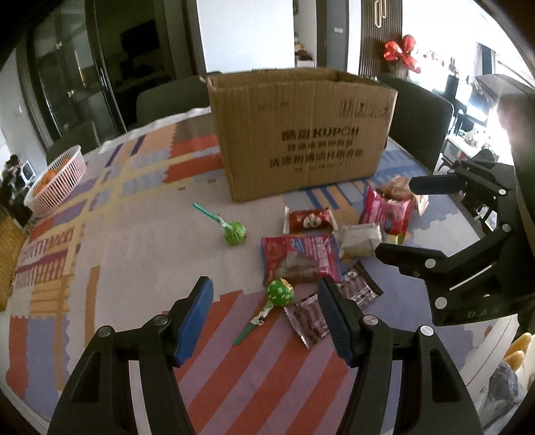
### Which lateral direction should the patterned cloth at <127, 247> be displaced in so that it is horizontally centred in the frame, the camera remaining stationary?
right

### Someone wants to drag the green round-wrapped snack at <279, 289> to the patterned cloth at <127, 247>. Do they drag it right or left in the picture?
left

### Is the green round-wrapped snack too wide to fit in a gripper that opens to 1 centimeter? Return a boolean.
true

